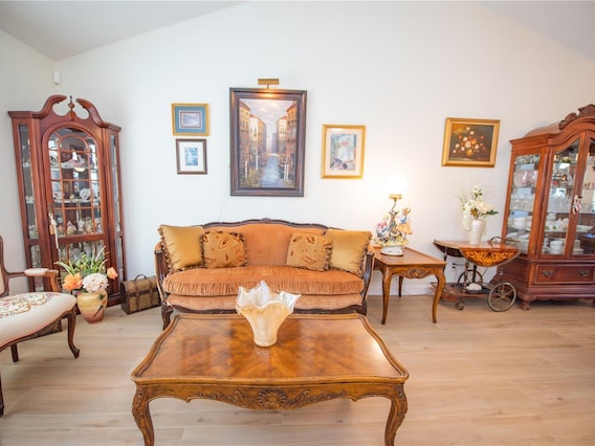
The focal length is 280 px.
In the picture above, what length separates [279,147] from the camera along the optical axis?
3.16 m

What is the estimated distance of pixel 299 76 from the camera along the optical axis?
309cm

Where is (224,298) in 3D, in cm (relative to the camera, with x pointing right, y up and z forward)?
(-63, -65, 243)

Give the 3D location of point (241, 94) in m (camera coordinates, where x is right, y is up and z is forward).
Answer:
(-0.60, 1.37, 3.02)

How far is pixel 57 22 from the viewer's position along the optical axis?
7.92 feet

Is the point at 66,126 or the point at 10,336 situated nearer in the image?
the point at 10,336

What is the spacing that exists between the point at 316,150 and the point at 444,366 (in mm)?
2358

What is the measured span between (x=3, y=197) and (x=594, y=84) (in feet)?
20.5

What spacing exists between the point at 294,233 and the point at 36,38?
9.87 feet

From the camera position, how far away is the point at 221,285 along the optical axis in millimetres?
2402

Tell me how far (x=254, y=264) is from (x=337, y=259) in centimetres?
87

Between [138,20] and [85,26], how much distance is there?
468mm

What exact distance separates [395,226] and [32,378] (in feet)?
10.4

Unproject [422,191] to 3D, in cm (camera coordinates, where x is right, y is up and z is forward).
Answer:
(149, 38, 341)

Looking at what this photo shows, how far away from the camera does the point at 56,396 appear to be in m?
1.69

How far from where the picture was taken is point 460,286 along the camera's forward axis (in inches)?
134

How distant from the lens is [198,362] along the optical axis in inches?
52.7

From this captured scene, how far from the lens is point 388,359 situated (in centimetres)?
141

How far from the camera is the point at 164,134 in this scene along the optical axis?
3.09 meters

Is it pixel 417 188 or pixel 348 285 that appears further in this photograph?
pixel 417 188

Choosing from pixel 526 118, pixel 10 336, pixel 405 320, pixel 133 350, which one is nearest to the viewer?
pixel 10 336

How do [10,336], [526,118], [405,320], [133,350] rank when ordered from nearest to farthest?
[10,336], [133,350], [405,320], [526,118]

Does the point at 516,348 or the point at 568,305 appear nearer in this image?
the point at 516,348
